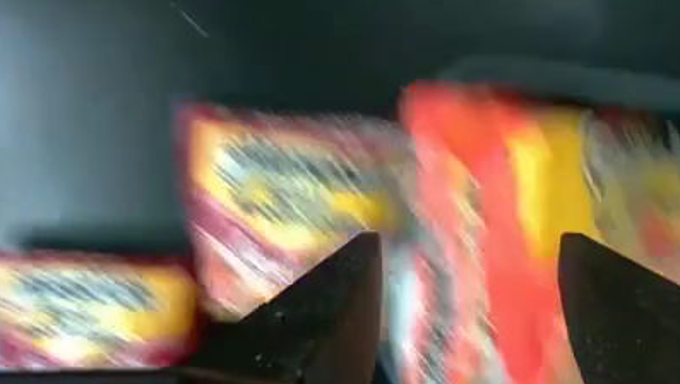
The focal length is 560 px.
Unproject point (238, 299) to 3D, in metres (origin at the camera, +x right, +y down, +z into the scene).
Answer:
(-0.050, 0.054, 0.299)

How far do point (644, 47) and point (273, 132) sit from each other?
0.18m

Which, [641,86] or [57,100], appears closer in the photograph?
[641,86]

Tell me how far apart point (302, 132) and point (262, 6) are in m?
0.07

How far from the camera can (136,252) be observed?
0.35 meters

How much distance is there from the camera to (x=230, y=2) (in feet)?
0.95

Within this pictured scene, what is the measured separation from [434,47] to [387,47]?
0.076ft

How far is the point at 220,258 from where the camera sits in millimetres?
295

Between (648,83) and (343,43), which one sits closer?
(648,83)

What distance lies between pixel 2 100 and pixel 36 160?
3.9 cm

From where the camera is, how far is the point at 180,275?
32.1 cm

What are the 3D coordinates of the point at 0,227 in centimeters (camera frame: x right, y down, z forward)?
(-20.6, 2.1, 37.3)

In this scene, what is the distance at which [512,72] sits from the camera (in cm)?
25.8

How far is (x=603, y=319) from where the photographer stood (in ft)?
0.27

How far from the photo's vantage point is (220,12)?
29.4cm

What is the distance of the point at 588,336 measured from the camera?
8.7 centimetres

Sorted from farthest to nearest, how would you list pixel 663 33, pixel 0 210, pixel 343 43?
pixel 0 210, pixel 343 43, pixel 663 33
